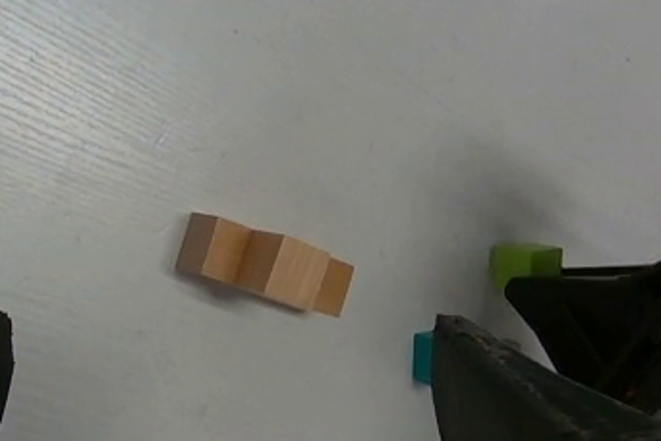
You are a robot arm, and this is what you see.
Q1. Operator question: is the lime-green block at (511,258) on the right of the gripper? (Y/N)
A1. Y.

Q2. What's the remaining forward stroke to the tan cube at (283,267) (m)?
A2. ~0.099 m.

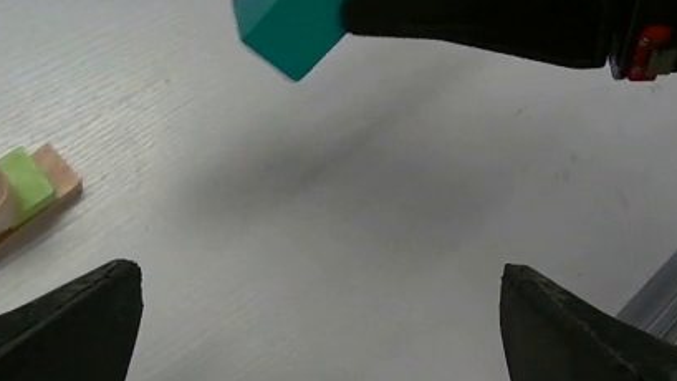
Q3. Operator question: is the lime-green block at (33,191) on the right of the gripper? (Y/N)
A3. N.

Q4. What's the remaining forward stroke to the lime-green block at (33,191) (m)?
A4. ~0.103 m.

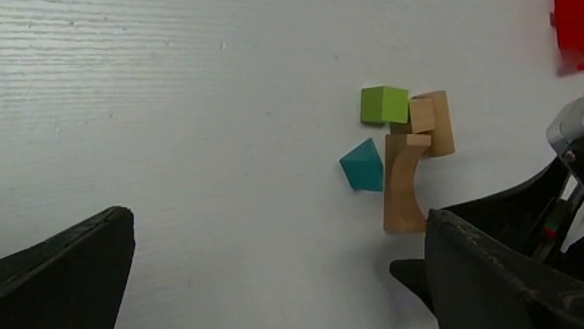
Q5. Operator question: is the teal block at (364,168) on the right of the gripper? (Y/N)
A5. Y.

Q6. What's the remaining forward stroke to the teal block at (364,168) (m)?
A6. ~0.161 m.

